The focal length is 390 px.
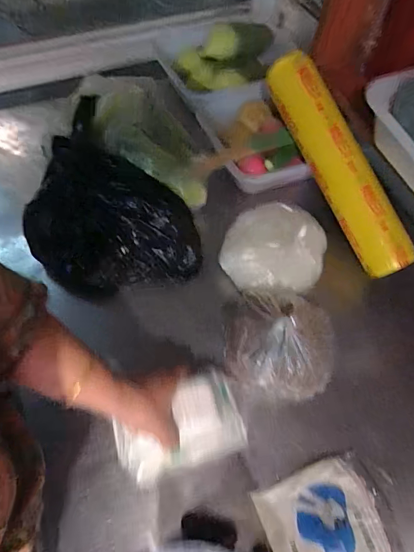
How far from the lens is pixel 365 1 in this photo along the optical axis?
65.7 cm

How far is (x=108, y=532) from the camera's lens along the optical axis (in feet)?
1.697

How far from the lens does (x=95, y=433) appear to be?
56.0cm

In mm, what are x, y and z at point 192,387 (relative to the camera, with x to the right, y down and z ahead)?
(-20, 151, 518)

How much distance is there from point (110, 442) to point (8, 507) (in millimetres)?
287

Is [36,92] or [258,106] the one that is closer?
[258,106]

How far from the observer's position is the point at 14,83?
942mm

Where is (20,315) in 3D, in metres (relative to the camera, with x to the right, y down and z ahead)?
(-0.178, 0.038, 0.371)

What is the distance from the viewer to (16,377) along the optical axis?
0.385 m

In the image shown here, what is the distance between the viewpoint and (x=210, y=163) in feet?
2.275

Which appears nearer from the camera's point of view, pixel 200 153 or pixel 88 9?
pixel 200 153

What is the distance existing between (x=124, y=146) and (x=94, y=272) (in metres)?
0.216

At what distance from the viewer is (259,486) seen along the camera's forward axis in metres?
0.534

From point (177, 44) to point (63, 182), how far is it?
0.612 meters

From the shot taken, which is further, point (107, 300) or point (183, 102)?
point (183, 102)

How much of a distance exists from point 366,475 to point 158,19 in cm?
106.5

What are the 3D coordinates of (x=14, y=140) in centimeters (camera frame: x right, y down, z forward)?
(-41.8, -29.3, 85.5)

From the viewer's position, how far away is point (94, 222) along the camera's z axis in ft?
2.093

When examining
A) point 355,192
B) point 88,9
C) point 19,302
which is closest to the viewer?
point 19,302

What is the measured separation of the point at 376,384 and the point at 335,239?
11.64 inches

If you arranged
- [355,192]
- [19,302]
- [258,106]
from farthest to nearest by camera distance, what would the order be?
[258,106], [355,192], [19,302]

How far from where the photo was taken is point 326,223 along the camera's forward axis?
795 millimetres

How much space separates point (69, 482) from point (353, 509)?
15.46 inches
